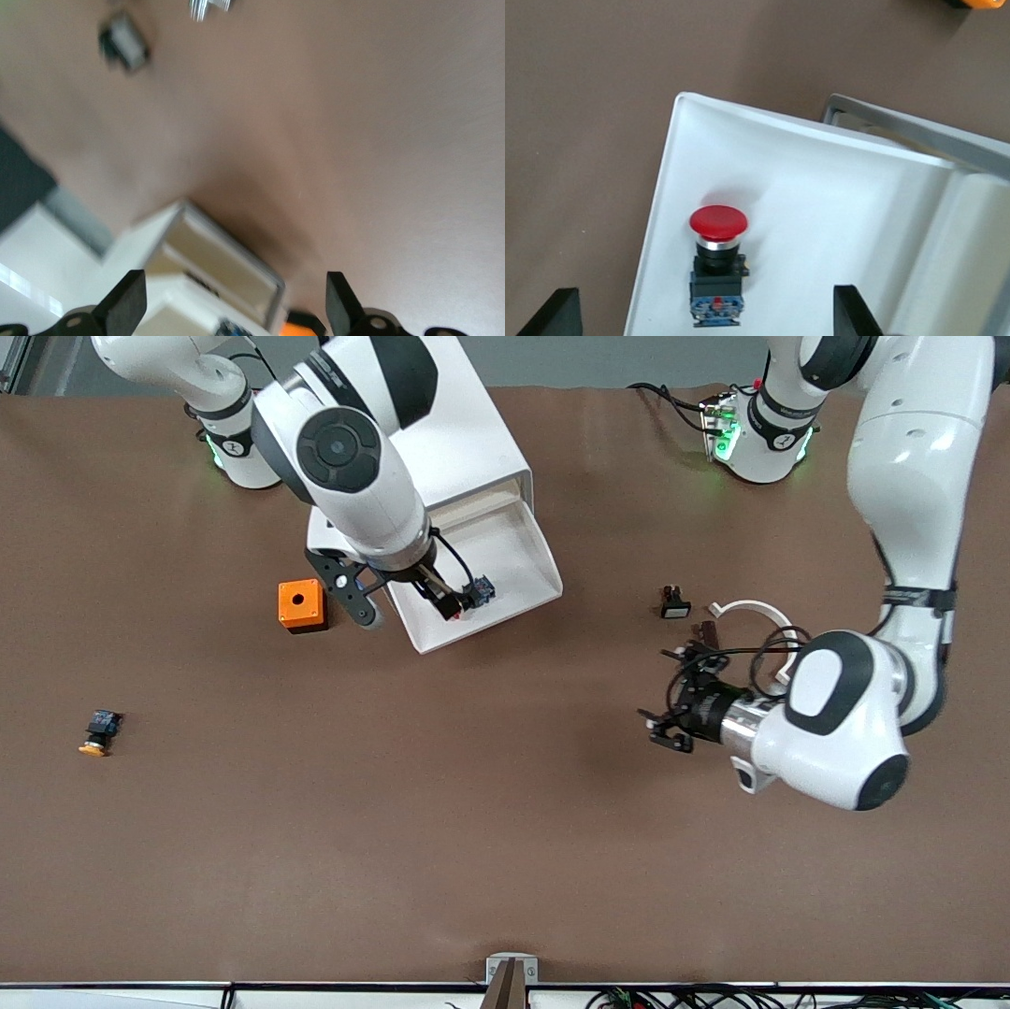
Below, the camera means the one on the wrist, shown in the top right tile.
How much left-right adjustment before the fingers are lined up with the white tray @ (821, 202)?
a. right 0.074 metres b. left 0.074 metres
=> a.
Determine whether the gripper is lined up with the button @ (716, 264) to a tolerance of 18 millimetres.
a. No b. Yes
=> a.
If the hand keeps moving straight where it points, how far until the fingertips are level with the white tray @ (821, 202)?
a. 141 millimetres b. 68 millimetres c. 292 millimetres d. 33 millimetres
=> a.
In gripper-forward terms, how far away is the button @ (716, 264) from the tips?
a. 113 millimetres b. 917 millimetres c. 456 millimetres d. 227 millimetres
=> a.
